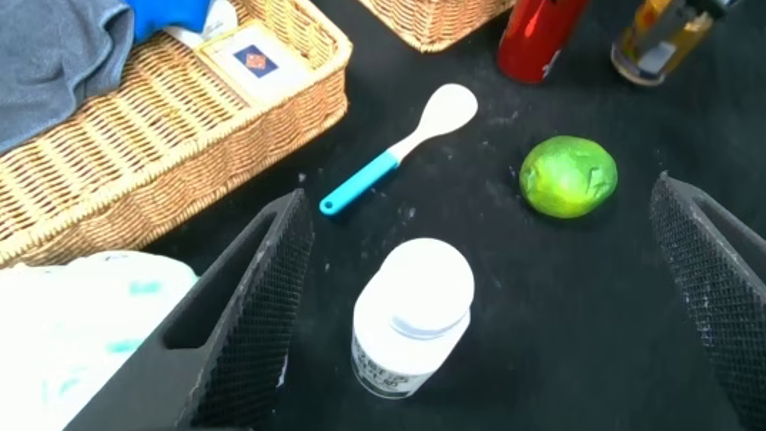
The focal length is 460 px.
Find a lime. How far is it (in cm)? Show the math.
Position in the image: (568, 177)
Opposite edges: (519, 177), (616, 177)
Apparent size = 616 - 519 = 97 px
Real size ~ 7.6 cm
Depth = focal length * real size / apparent size = 460 * 7.6 / 97 = 36.0 cm
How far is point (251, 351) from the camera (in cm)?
8.3
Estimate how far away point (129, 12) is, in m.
0.34
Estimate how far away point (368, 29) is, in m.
0.46
